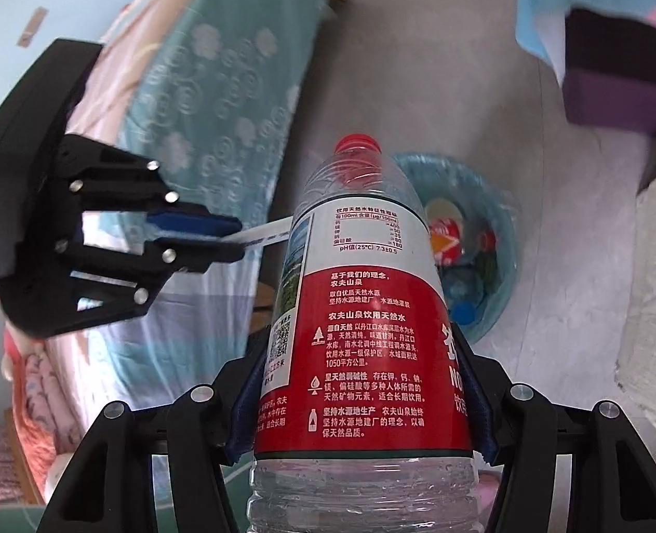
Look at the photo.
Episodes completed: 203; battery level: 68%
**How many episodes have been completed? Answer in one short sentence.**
203 episodes have been completed.

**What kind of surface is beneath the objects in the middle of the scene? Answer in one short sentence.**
They are above a grey floor.

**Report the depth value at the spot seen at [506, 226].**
Roughly 28.2 cm

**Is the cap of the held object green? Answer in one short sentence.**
No, the cap is red.

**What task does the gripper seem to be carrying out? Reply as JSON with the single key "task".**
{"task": "putting an empty plastic bottle into a trash bin"}

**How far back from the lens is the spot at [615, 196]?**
Roughly 38.6 cm

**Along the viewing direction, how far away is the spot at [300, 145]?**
Roughly 76.2 cm

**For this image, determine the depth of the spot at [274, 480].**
Roughly 6.7 cm

